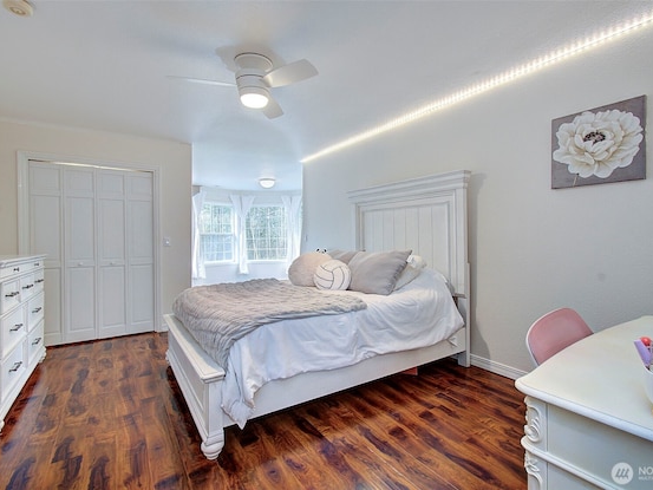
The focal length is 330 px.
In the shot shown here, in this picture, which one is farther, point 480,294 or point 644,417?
point 480,294

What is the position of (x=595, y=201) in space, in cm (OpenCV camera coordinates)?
(179, -29, 214)

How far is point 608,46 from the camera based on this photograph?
6.73 ft

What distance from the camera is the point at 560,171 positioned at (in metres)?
2.30

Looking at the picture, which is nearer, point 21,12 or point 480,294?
point 21,12

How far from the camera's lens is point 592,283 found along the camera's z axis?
2167 millimetres

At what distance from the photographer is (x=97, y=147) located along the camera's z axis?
3.92 meters

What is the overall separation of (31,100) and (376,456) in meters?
3.96

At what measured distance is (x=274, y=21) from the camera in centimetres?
189

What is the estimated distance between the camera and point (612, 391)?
0.81m

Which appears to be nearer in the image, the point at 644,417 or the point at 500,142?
the point at 644,417

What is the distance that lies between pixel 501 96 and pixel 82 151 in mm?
4353

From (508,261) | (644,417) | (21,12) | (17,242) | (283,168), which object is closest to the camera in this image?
(644,417)

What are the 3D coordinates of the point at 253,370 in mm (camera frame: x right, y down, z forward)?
(-388, 672, 1796)

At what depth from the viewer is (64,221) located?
150 inches

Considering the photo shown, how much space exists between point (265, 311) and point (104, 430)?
3.91ft

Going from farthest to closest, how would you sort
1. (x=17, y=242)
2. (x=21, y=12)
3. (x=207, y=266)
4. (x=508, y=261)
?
1. (x=207, y=266)
2. (x=17, y=242)
3. (x=508, y=261)
4. (x=21, y=12)

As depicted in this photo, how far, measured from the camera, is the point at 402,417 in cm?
210

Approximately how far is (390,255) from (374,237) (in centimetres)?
90

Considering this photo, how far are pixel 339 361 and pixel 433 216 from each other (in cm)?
168

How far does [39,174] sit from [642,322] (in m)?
5.24

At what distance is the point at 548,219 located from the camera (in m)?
2.39

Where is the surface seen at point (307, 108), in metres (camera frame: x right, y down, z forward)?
(-0.17, -1.30, 3.17)
